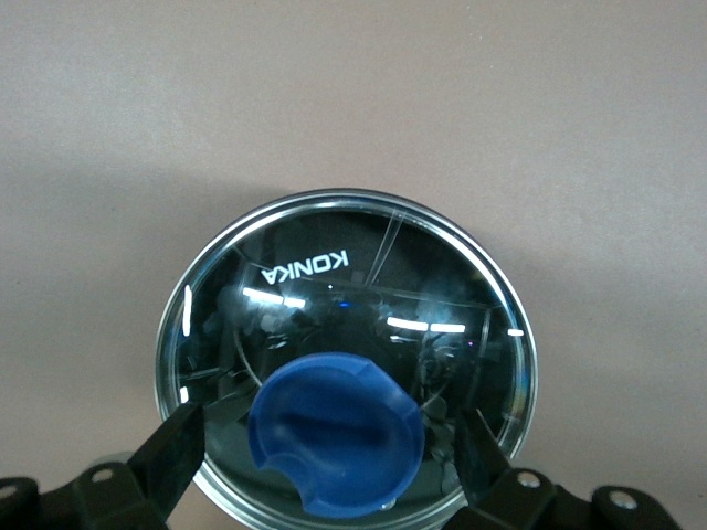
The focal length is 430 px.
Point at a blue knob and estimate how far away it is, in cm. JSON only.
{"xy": [335, 437], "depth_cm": 14.8}
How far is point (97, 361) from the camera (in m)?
0.286
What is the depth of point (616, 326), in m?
0.273
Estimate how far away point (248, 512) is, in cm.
20.4
